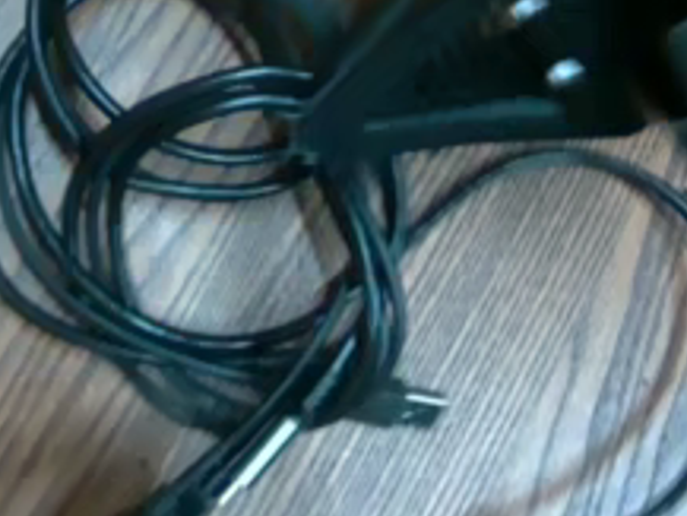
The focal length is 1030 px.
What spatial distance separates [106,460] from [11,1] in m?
0.132

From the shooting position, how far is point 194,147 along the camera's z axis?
0.295 metres

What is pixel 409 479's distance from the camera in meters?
0.313

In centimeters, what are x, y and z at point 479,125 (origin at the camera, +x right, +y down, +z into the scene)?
(3.2, -3.2, 25.1)

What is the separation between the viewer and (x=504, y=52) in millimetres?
248

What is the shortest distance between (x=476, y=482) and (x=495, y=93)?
0.126m

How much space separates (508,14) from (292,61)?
0.262 feet

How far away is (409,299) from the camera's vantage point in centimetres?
31.5

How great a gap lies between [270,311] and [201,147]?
0.170 ft

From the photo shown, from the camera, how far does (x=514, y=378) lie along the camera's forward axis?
324 mm

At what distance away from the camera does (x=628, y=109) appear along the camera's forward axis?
0.245m

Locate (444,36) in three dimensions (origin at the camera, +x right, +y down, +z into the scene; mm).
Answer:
(23, -51, 235)

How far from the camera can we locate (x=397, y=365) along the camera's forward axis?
0.312 metres

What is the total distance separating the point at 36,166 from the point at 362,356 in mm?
106

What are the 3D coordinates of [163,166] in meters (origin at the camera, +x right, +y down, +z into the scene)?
(-0.052, -0.027, 0.293)

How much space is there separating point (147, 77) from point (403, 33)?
0.091m

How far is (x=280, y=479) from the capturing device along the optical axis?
0.989 feet

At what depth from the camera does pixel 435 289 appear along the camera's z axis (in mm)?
317
